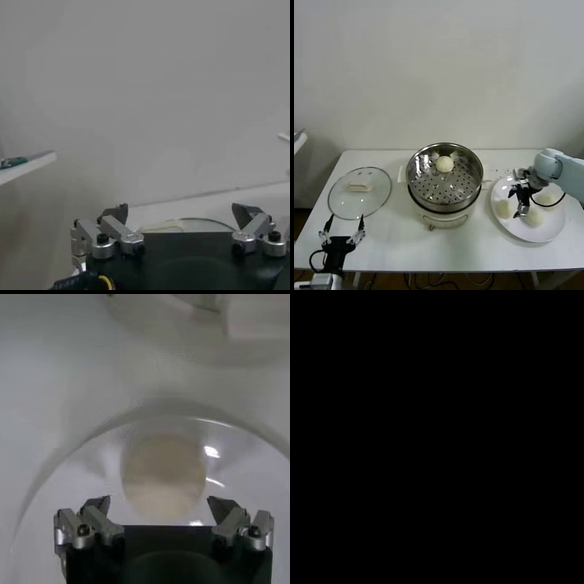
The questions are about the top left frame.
The point at 153,103: less than 1000 millimetres from camera? Return a boolean.
=> True
How far are the point at 153,103 and the point at 193,41 from each other in millimeters? Reply in plain English.
=> The distance of the point at 153,103 from the point at 193,41 is about 188 millimetres.
Would you say the point at 193,41 lies more than 400 millimetres from where the camera is? Return a boolean.
=> True
Which of the point at 9,133 and the point at 207,150 is the camera farther from? Reply in plain English.
=> Of the point at 9,133 and the point at 207,150, the camera is farther from the point at 9,133.
Report the point-to-point distance between the point at 164,17 and the point at 156,111. Give it in millimeters. Reply in plain English.
=> The actual distance between the point at 164,17 and the point at 156,111 is close to 236 millimetres.
How far is the point at 164,17 from me, looking through this camera in millimeters? Reply in plain English.
=> The estimated depth of the point at 164,17 from the camera is 649 millimetres.
In this photo, does the point at 63,97 lie less than 2000 millimetres from the point the shot was taken from? Return a boolean.
=> True
What's the distance to the point at 156,111 from the camera position in millimeters? Reply in plain English.
=> The point at 156,111 appears at a camera distance of 700 millimetres.
